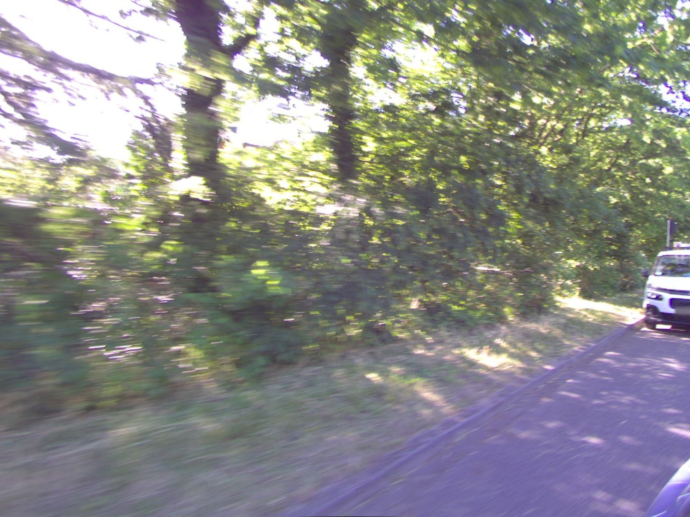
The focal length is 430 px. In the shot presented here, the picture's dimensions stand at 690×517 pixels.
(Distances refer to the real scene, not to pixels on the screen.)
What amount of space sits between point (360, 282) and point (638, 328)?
7.65 meters

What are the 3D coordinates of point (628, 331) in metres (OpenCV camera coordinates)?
(5.75, 1.42, 8.59)

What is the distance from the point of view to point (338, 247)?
475 cm

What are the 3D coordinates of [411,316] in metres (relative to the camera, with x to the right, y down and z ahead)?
(0.96, 0.79, 6.16)

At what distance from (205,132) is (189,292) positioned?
5.76 ft

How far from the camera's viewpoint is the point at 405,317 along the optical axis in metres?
6.62

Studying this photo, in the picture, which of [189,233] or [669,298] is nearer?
[189,233]

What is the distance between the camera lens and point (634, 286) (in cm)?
1676

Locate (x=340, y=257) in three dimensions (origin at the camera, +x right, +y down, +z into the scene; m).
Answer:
(-0.04, -0.01, 4.50)

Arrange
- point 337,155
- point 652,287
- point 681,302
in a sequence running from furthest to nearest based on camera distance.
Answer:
point 652,287 > point 681,302 > point 337,155

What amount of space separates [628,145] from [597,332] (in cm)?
1235

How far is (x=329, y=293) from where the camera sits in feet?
14.6

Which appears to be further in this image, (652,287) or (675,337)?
(652,287)

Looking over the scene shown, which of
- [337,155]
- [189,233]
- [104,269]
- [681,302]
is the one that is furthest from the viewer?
[681,302]

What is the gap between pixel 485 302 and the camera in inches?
309

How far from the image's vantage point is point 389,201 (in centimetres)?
641

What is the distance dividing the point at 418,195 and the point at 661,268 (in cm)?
754

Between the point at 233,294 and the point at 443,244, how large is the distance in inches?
141

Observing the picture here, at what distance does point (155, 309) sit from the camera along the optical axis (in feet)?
12.5

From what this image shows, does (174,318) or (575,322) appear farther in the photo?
(575,322)

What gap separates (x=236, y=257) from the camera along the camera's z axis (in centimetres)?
432

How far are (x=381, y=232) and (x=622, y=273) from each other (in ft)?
43.9

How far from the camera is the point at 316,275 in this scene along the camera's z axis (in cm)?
488
